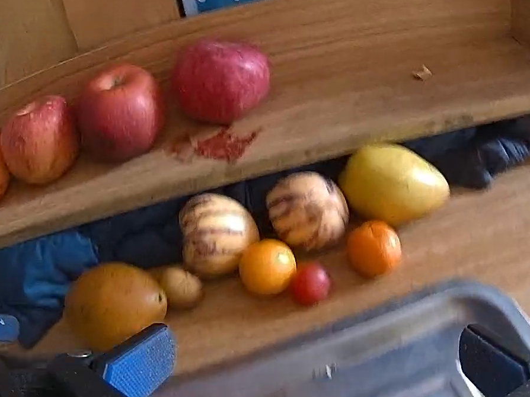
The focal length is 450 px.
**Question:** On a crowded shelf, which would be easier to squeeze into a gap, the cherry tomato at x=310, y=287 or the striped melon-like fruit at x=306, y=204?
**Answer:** the cherry tomato

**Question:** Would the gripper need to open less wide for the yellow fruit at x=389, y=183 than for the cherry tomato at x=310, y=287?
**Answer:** no

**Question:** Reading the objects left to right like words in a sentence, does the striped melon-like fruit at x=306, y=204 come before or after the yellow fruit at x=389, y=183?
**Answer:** before

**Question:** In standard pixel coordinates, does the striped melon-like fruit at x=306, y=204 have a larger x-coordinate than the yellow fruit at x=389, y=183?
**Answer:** no

